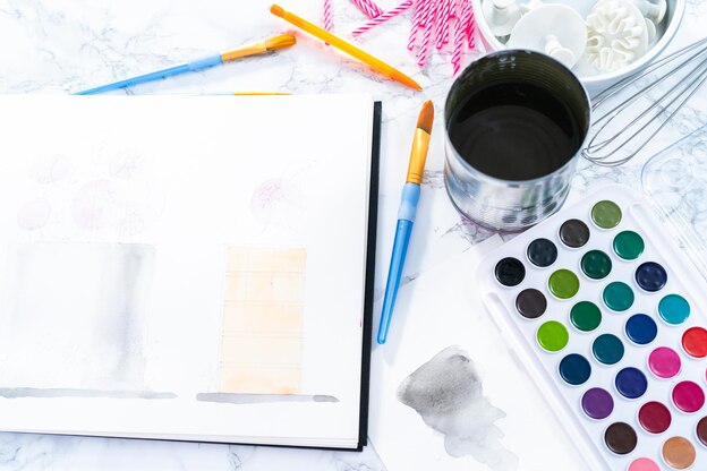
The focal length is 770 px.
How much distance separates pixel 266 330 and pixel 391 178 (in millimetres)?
187

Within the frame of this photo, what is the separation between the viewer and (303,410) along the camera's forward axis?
0.68 meters

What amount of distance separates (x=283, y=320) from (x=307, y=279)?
44mm

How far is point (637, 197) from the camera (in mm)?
705

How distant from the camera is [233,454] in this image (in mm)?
707

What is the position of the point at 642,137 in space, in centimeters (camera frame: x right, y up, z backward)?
(28, 9, -73)

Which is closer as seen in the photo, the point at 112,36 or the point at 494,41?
the point at 494,41

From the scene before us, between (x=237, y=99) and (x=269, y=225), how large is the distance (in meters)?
0.13

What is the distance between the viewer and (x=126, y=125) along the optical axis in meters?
0.75

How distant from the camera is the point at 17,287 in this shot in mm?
722

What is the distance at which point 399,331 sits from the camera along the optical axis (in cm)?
71

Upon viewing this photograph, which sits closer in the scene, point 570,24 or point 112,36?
point 570,24

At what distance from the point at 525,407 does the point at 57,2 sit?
0.63 metres

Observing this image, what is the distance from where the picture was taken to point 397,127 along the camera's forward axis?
75 centimetres

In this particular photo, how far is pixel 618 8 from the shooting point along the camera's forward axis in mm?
673

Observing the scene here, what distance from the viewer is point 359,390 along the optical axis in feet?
2.23

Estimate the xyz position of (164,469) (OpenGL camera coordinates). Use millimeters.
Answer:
(-174, -216, -708)

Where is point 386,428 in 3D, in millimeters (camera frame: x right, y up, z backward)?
(30, -174, -692)

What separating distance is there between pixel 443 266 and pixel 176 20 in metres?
0.38

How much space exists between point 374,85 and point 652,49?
26 centimetres
